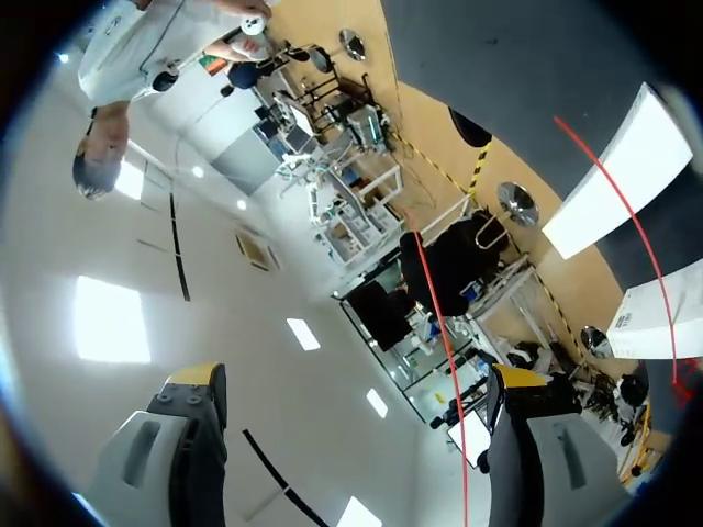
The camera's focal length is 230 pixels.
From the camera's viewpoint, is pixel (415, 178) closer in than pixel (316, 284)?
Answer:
Yep
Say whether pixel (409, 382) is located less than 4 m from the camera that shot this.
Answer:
Nope
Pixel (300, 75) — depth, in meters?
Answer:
2.80 m
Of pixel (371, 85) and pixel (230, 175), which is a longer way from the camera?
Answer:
Pixel (230, 175)
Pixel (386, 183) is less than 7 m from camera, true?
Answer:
Yep
